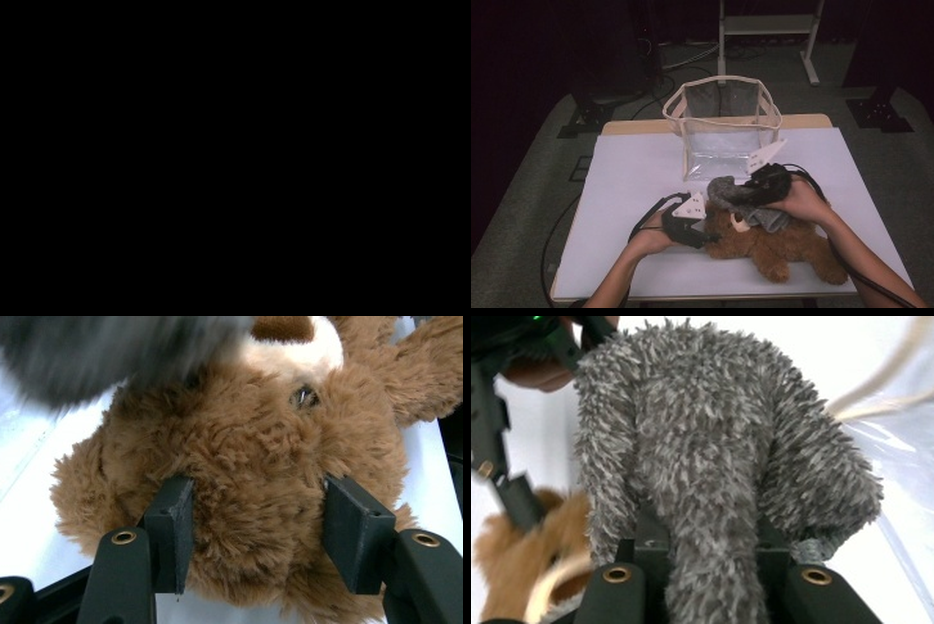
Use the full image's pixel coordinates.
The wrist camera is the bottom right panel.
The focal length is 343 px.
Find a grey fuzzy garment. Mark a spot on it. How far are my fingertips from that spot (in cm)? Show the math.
Where the fingertips would meet: pixel (689, 515), depth ≈ 11.2 cm
Grey fuzzy garment: pixel (707, 454), depth ≈ 7.8 cm
Forward = object depth - fingertip depth = 7.8 - 11.2 = -3.4 cm
Right of the fingertips ≈ 0.2 cm
Down from the fingertips ≈ -1.6 cm
Straight-line distance = √(forward² + right² + down²) = √((-3.4)² + 0.2² + (-1.6)²) = 3.8 cm
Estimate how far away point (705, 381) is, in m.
0.091
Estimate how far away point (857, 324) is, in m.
0.342
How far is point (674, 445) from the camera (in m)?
0.082
